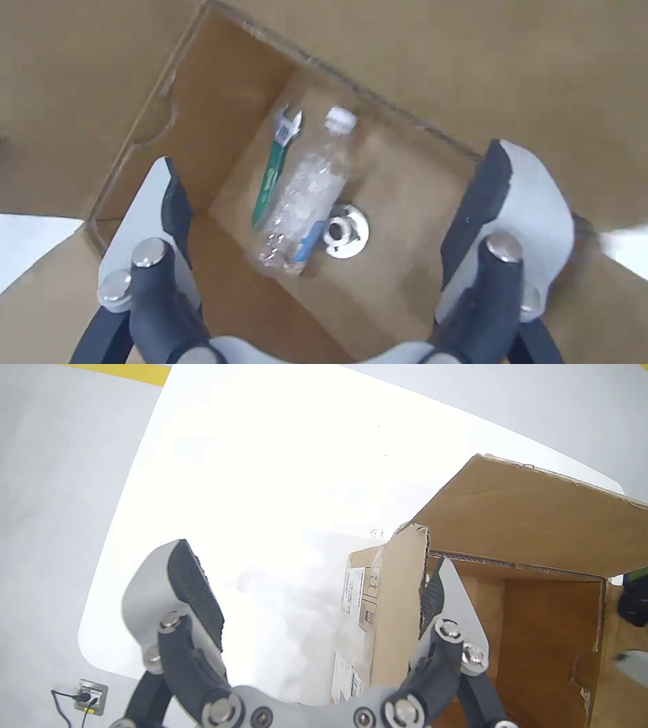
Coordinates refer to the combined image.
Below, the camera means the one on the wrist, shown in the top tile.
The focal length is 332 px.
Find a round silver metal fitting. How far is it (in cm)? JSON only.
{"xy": [344, 229], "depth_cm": 34.2}
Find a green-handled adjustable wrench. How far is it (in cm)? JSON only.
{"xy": [276, 165], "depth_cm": 39.3}
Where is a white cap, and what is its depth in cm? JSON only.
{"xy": [341, 120], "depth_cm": 33.7}
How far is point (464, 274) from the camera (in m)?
0.079
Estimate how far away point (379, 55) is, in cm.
15.8
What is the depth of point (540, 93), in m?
0.105
